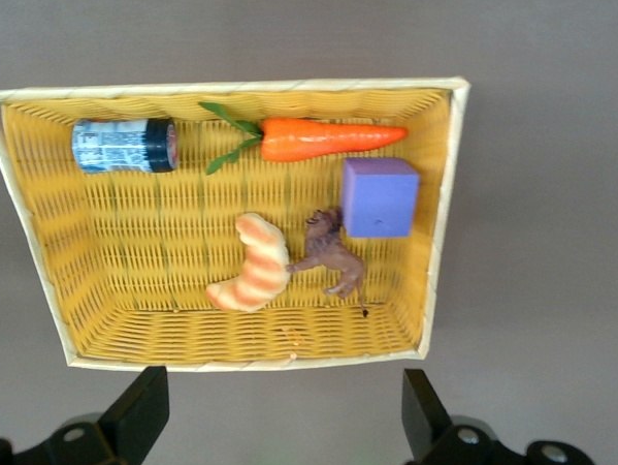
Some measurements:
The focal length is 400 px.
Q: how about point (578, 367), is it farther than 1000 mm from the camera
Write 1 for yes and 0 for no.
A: 0
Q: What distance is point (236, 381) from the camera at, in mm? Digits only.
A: 527
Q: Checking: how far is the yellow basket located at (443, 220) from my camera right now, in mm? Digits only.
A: 374
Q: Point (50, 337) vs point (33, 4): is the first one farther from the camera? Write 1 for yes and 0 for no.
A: 1
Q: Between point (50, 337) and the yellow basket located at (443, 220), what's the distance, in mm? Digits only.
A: 471
